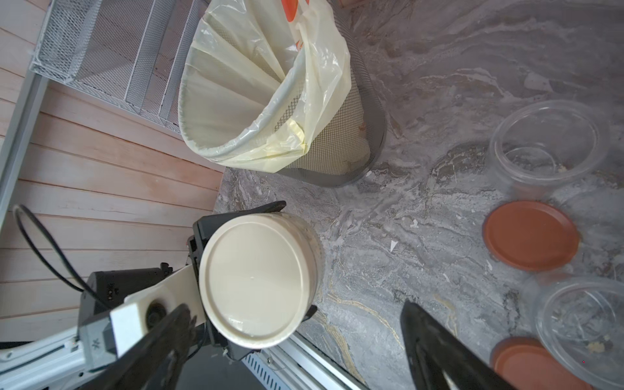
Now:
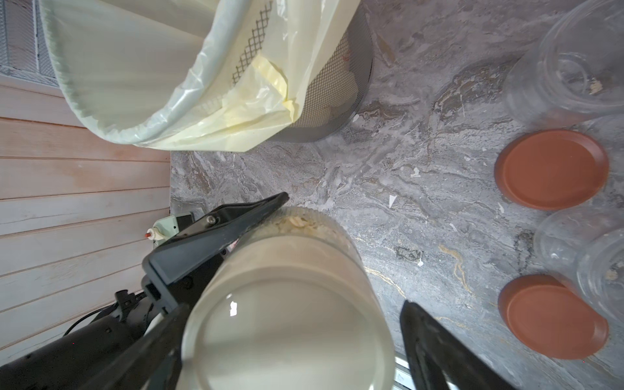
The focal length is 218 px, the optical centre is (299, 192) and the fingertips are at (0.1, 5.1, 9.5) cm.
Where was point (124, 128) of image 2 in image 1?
[211, 147]
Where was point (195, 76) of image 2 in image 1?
[255, 124]
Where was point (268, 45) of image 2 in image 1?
[296, 114]
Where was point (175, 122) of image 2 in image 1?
[239, 147]
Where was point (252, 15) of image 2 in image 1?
[289, 99]
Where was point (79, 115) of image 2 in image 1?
[185, 139]
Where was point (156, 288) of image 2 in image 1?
[196, 242]
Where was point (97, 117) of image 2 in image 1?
[196, 141]
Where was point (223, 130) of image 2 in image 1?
[264, 157]
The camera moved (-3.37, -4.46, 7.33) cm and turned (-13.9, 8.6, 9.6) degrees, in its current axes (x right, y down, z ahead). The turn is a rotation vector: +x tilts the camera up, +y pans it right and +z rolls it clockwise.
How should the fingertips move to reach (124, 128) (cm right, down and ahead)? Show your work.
Same point in image 1: (211, 147)
Lens distortion: small
Corrected for the turn = (211, 147) rotated by (13.9, -8.6, -9.6) degrees = (149, 103)
Shift in x = 149 − 124 = 25 px
Pixels from centre = 149 − 299 = -150 px
Depth = (focal length × move right − pixels from centre × move ahead) / shift = (218 × (-3.37) − (-150) × 7.33) / 25 = (-734.66 − (-1099.5)) / 25 = 364.84 / 25 = 14.6 cm
Right of the camera ≈ -11.7 cm
Down from the camera ≈ -4.0 cm
Offset = (right, down, depth) − fingertips = (-11.7, -4.0, 14.6) − (0.1, 5.1, 9.5) = (-11.8, -9.1, 5.1) cm
Would the fingertips close on that exact spot? no
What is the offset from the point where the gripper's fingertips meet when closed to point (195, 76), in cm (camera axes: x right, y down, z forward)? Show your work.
Same point in image 1: (255, 124)
Lens distortion: small
Corrected for the turn = (255, 124) rotated by (13.9, -8.6, -9.6) degrees = (195, 68)
Shift in y = 68 − 76 = -8 px, too small to triangulate
Depth by eye ≈ 10.6 cm
Right of the camera ≈ -5.1 cm
Down from the camera ≈ -5.3 cm
Offset = (right, down, depth) − fingertips = (-5.1, -5.3, 10.6) − (0.1, 5.1, 9.5) = (-5.2, -10.4, 1.1) cm
Would the fingertips close on that exact spot? no
